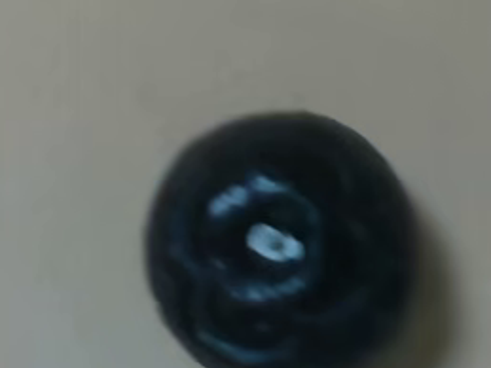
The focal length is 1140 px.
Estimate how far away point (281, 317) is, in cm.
22.5
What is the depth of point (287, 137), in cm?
22.8
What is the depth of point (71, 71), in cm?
27.5
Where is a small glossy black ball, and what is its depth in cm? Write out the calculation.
Position in the image: (281, 245)
Opposite edges: (146, 252), (416, 252)
Size in the image = 416 - 146 = 270 px
Real size ≈ 5.5 cm
Distance from the camera = focal length * real size / size in the image = 1140 * 5.5 / 270 = 23.2 cm
